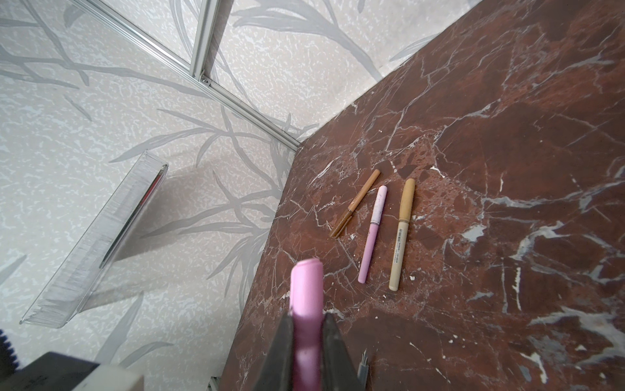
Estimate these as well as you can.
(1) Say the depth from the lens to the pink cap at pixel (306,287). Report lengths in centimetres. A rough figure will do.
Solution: 9 cm
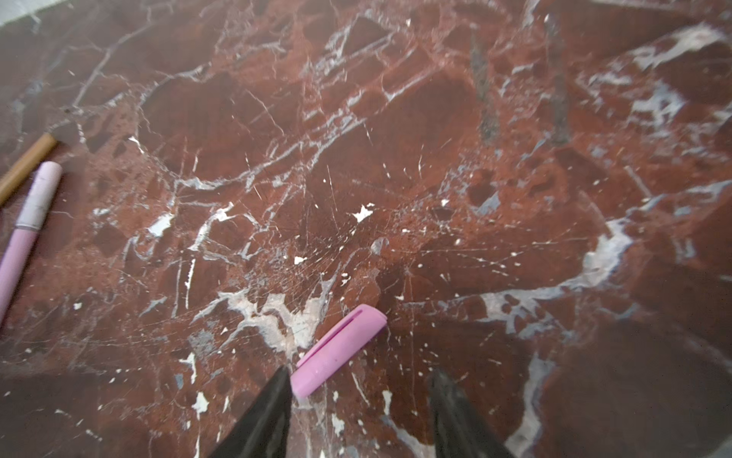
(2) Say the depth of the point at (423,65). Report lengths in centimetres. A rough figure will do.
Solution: 20 cm
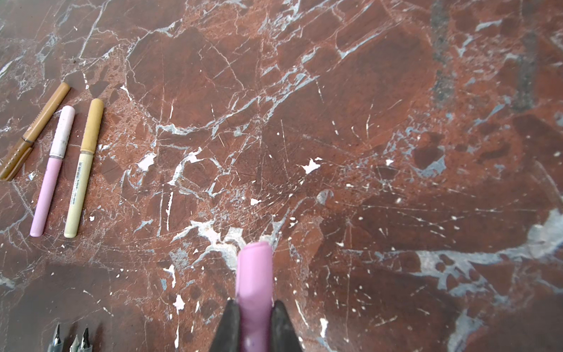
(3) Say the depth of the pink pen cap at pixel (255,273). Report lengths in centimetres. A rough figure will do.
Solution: 9 cm
